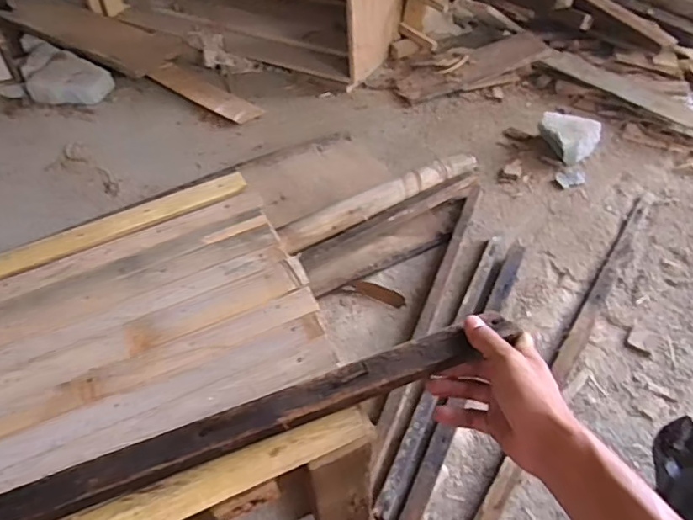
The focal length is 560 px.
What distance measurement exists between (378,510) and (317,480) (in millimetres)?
324

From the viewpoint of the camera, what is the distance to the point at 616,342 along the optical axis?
1.01 metres

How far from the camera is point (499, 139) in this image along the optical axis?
1.38 metres

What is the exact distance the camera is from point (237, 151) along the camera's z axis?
54.78 inches

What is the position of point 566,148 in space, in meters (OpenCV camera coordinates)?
(0.498, -0.253, 1.259)

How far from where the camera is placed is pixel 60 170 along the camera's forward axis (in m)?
1.37

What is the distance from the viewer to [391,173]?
4.051 feet

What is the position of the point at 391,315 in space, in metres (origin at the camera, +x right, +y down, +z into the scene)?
(0.083, 0.104, 1.029)

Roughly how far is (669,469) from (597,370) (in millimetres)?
299

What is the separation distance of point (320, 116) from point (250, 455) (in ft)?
3.81

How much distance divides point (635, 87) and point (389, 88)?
0.62 metres

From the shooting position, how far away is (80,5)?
1.89 m

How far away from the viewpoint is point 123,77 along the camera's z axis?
5.304 ft

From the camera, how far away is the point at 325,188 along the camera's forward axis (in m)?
1.25

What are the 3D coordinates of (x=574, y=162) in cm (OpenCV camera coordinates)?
(52.0, -22.1, 126.6)

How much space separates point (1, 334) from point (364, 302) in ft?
2.06

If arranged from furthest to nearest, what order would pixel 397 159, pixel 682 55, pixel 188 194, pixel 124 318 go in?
pixel 682 55 > pixel 397 159 > pixel 188 194 > pixel 124 318

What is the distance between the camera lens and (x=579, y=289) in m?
1.06

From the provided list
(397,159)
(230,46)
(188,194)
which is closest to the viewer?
(188,194)

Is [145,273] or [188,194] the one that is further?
[188,194]

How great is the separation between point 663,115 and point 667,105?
0.094 feet

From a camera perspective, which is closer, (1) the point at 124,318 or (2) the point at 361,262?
(1) the point at 124,318

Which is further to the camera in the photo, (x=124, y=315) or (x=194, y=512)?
(x=124, y=315)
